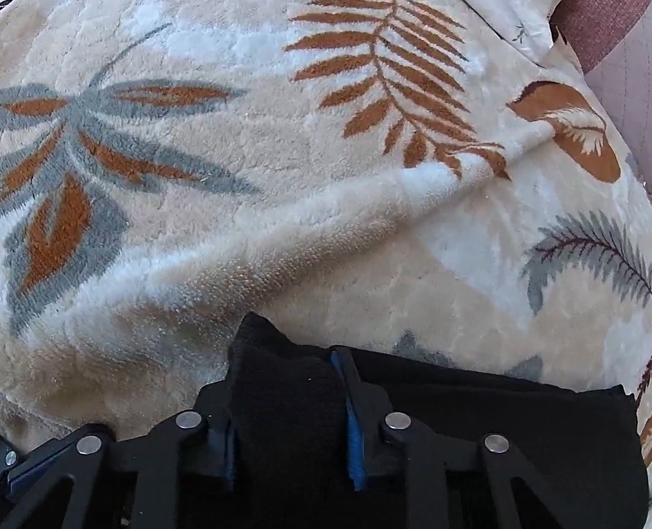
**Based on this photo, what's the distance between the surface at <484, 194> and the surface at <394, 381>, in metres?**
0.11 metres

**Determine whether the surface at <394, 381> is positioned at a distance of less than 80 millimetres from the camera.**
no

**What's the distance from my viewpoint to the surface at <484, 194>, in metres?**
0.16 metres

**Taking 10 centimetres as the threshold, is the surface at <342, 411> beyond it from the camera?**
no

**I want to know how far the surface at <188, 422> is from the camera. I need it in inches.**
3 inches

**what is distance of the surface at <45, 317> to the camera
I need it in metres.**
0.08 metres

